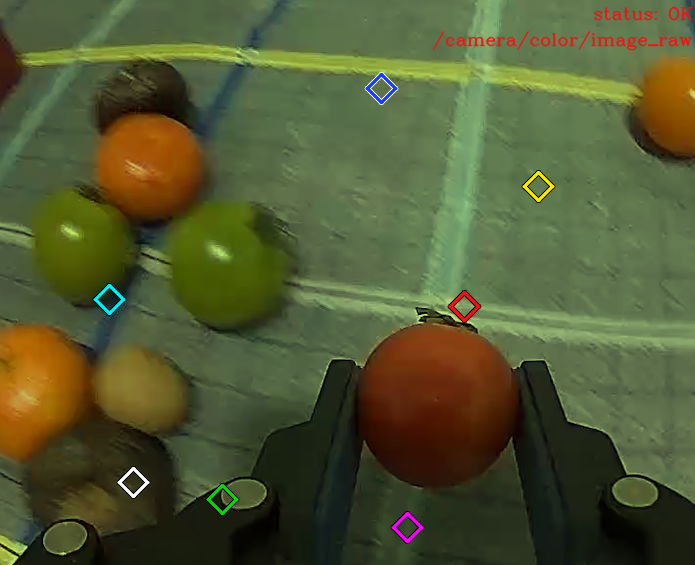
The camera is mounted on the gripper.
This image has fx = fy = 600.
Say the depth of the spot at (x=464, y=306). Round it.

I'd say 18 centimetres.

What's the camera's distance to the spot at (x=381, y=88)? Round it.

It's about 23 centimetres away.

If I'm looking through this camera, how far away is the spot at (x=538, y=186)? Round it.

The spot at (x=538, y=186) sits about 20 centimetres away.

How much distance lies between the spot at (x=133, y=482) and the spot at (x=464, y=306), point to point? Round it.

About 11 centimetres.

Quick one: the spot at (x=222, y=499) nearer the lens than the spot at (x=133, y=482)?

Yep.

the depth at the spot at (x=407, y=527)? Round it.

I'd estimate 14 centimetres.

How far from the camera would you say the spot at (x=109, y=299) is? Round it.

Estimated at 19 centimetres.

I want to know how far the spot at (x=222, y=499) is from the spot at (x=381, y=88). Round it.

Estimated: 19 centimetres.

